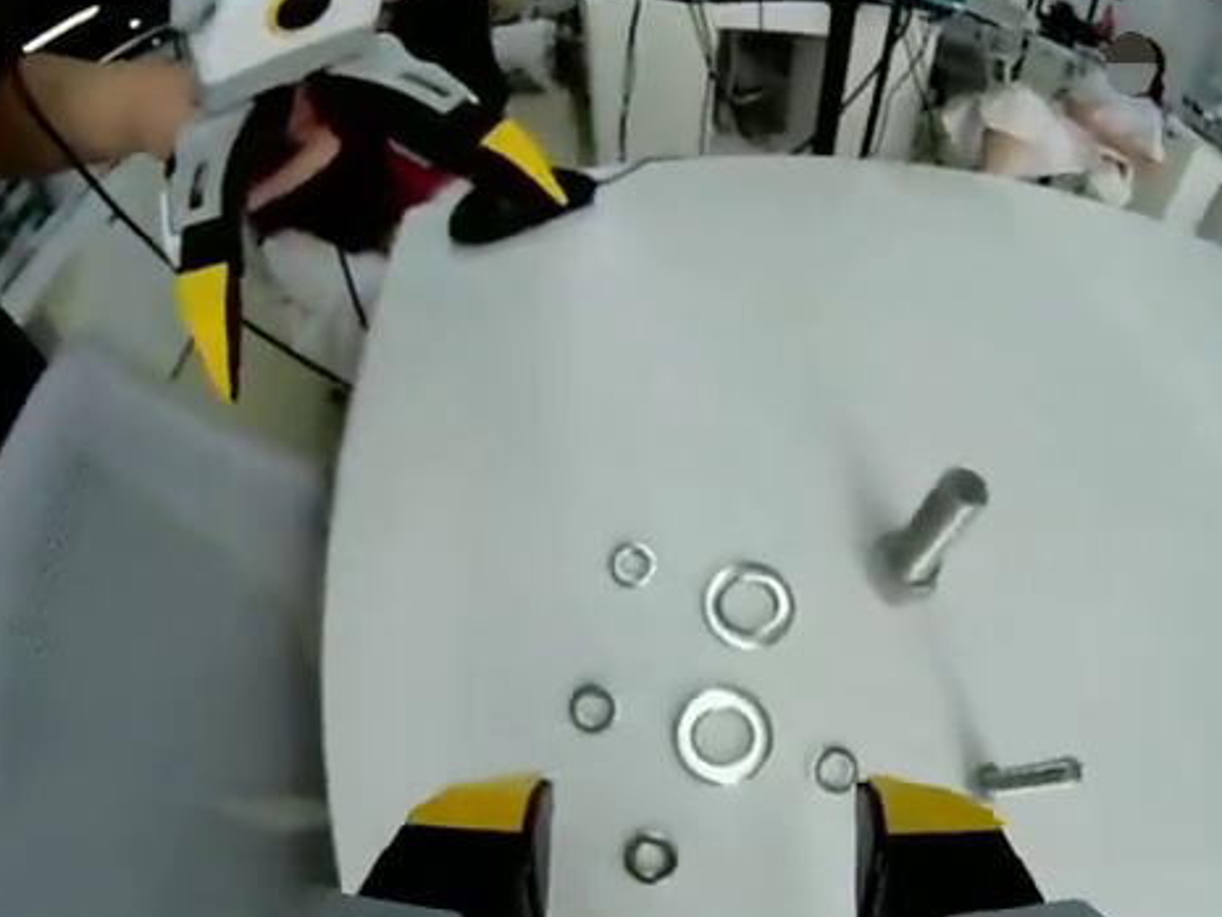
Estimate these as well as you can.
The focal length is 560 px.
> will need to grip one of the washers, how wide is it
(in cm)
3.5cm
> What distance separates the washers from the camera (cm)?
19.0cm
